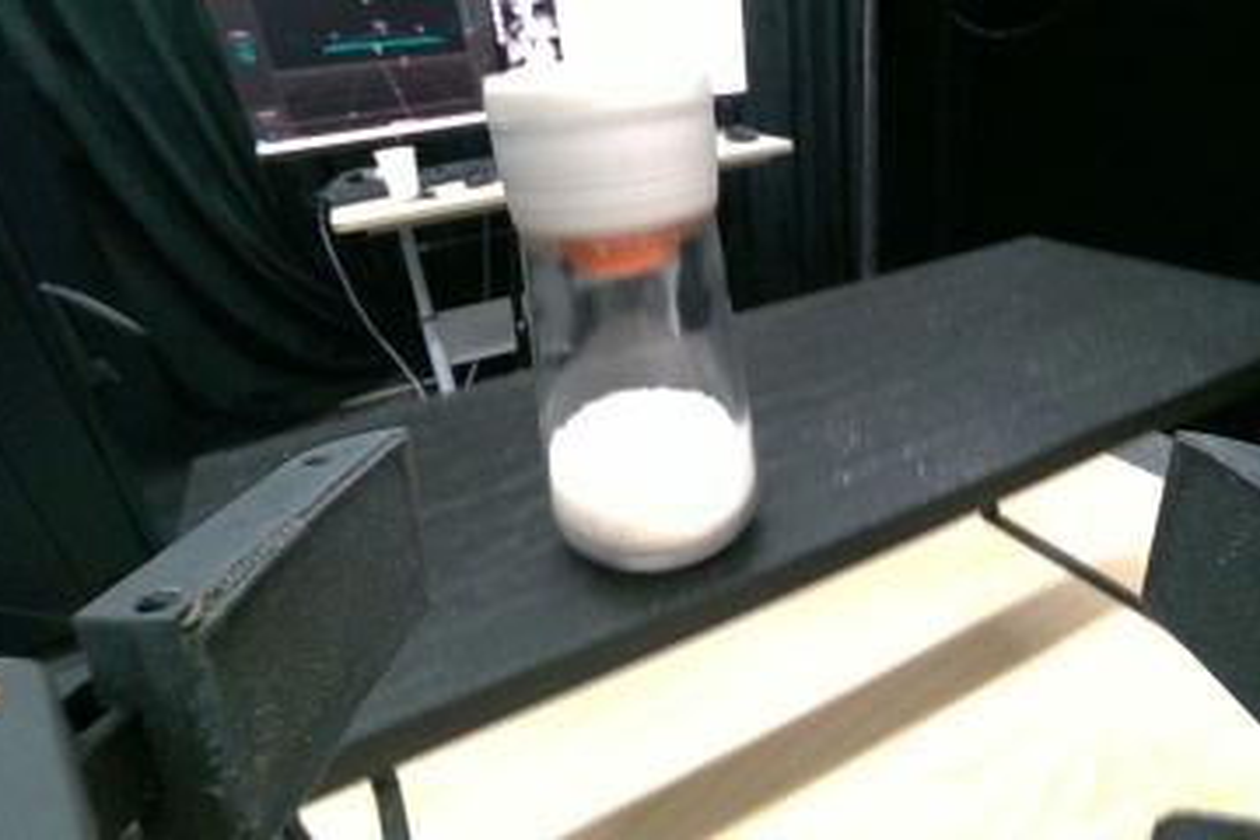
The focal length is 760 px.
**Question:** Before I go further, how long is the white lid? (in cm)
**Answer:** 5.2

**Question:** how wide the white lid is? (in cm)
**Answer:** 3.6

